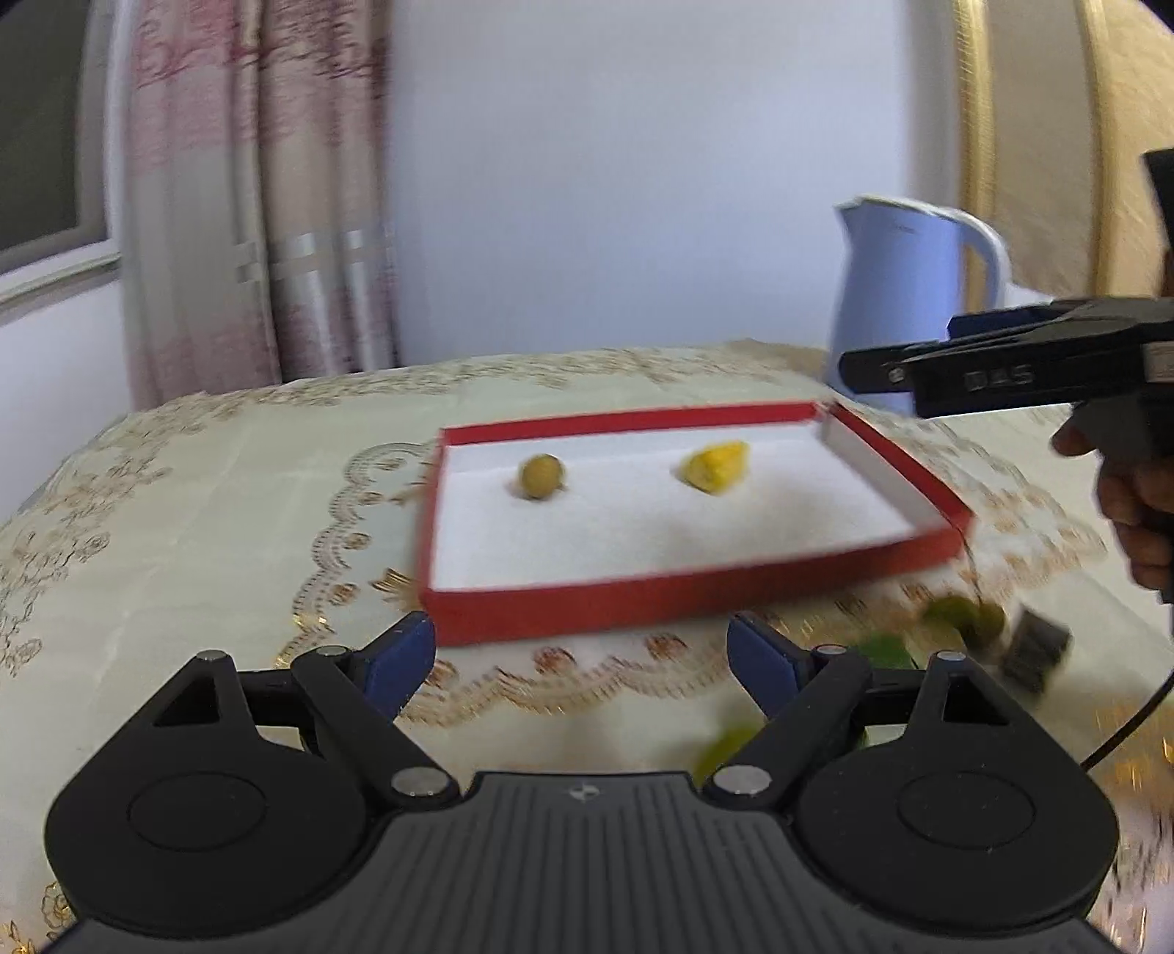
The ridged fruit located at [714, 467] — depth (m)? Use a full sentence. The ridged fruit located at [714, 467] lies at roughly 0.355 m from the camera.
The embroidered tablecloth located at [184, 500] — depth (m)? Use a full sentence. The embroidered tablecloth located at [184, 500] lies at roughly 0.360 m from the camera.
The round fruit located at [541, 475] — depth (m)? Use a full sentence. The round fruit located at [541, 475] lies at roughly 0.348 m from the camera.
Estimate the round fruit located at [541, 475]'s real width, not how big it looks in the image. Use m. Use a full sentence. The real width of the round fruit located at [541, 475] is roughly 0.030 m.
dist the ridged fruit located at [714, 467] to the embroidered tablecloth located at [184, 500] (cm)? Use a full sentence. As the crow flies, the ridged fruit located at [714, 467] to the embroidered tablecloth located at [184, 500] is 41.0 cm.
